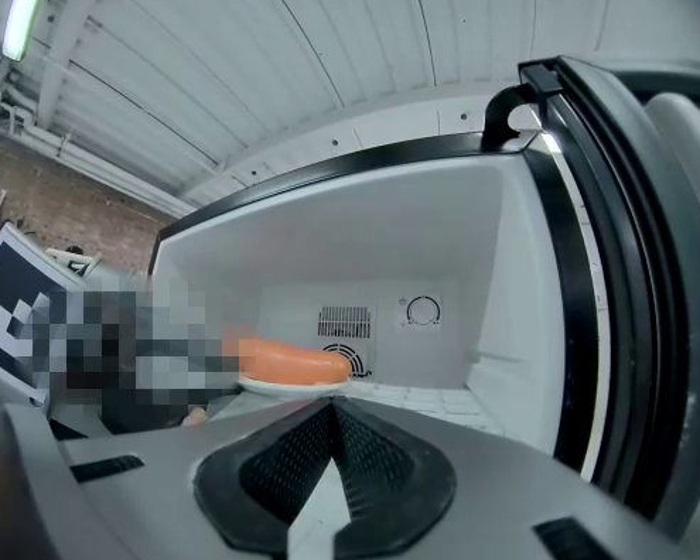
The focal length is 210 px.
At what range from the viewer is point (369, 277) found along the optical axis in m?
0.310

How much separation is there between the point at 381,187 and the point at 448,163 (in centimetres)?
4.5

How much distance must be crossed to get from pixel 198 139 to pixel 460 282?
258.4cm

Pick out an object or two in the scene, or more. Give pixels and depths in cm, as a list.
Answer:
- white shelf (429, 393): 20.3 cm

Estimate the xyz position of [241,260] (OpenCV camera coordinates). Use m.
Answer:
(-0.145, -0.027, 0.264)

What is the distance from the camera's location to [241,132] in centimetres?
166.8

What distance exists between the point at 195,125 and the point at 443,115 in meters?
2.223

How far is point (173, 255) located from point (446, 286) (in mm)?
375

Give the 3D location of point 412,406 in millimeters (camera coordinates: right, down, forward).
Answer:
(54, 107, 161)

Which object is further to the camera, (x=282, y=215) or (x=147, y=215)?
(x=147, y=215)

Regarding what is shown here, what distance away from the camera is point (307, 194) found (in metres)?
0.146

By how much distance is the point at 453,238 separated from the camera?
186 mm

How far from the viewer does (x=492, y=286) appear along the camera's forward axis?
0.143 meters

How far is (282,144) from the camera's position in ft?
5.441

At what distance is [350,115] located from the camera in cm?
145.2

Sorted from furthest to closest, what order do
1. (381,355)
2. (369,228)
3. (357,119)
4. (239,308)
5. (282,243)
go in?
(357,119) > (239,308) > (381,355) > (282,243) > (369,228)

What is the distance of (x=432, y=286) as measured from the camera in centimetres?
29.5
